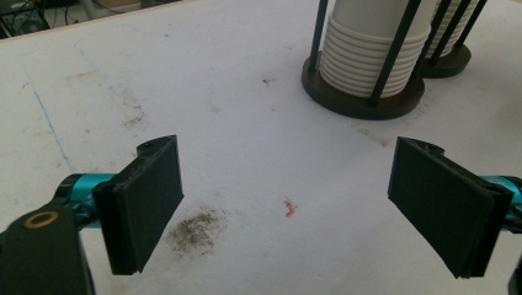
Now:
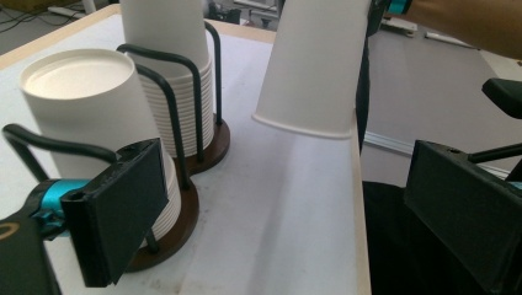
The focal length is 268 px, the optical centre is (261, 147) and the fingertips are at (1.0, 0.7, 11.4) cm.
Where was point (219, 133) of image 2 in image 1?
[458, 52]
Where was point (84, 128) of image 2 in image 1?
out of view
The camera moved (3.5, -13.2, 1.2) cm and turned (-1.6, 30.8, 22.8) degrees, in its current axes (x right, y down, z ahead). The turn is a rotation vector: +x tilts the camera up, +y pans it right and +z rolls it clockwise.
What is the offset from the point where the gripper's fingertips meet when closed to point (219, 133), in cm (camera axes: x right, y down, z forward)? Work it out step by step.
Match in image 1: (458, 52)
Lens distortion: small
Corrected for the turn = (458, 52) rotated by (1.6, -30.8, -22.8) degrees = (248, 27)
Parallax in y = 27 − 133 = -106 px
Pixels from centre = 27 − 147 = -120 px
Depth = (focal length × move down − pixels from centre × move ahead) / parallax = (268 × (-13.2) − (-120) × 1.2) / (-106) = (-3537.6 − (-144)) / (-106) = -3393.6 / (-106) = 32.0 cm
Right of the camera = (x − centre x) × depth / focal length = (219 − 261) × 32.0 / 268 = -5.0 cm
Down from the camera = (y − centre y) × depth / focal length = (133 − 147) × 32.0 / 268 = -1.7 cm
Offset = (right, down, depth) − fingertips = (-5.0, -1.7, 32.0) − (1.0, 0.7, 11.4) = (-6.0, -2.4, 20.6) cm
Is that point where the fingertips would close? no
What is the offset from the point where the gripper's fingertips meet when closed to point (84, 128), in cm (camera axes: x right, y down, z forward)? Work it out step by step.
Match in image 1: out of view, so can't triangulate
Depth by eye ≈ 13.2 cm
Right of the camera = (x − centre x) × depth / focal length = (84 − 261) × 13.2 / 268 = -8.7 cm
Down from the camera = (y − centre y) × depth / focal length = (128 − 147) × 13.2 / 268 = -0.9 cm
Offset = (right, down, depth) − fingertips = (-8.7, -0.9, 13.2) − (1.0, 0.7, 11.4) = (-9.7, -1.6, 1.8) cm
Is that point where the fingertips would close? no
